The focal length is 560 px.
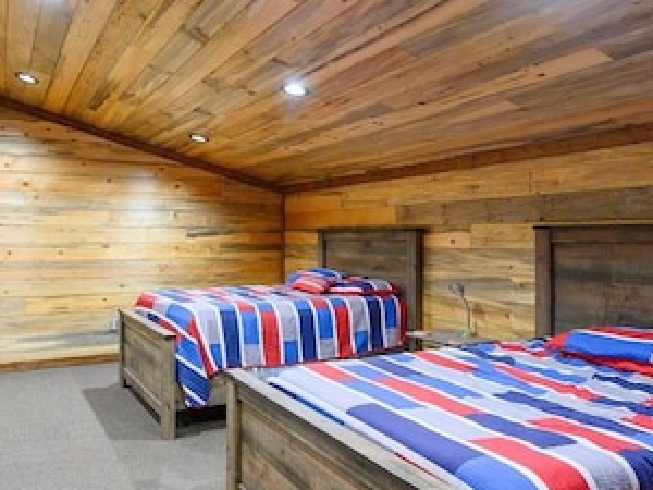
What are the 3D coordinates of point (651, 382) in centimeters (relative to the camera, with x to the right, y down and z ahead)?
(123, 53, 237)

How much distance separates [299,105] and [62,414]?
2.53 m

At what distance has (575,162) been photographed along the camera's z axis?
10.7 ft

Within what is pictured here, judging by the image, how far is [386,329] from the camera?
4118mm

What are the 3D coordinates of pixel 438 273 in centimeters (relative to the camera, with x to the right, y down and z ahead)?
(74, 20, 411)

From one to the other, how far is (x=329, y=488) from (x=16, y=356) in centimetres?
403

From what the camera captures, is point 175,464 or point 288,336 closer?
point 175,464

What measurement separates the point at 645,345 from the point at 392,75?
1.60 meters

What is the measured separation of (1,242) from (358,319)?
3.16m

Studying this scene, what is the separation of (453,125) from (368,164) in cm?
131

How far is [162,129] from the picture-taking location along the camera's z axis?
15.0 feet

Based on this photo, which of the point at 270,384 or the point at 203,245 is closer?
the point at 270,384

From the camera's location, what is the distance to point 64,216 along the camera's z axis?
15.9 ft

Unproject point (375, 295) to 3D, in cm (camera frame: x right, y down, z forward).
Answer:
(31, 37, 416)

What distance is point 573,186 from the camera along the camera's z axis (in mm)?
3266

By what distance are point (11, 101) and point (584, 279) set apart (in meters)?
4.54

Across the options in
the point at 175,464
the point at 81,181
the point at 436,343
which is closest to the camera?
the point at 175,464

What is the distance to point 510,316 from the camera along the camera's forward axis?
3599mm

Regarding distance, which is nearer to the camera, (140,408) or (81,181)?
(140,408)

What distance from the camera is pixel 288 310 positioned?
3712mm

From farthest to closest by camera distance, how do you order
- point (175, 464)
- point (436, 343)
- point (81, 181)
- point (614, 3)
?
point (81, 181) → point (436, 343) → point (175, 464) → point (614, 3)

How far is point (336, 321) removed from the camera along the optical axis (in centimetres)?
390

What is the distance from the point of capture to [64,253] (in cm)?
484
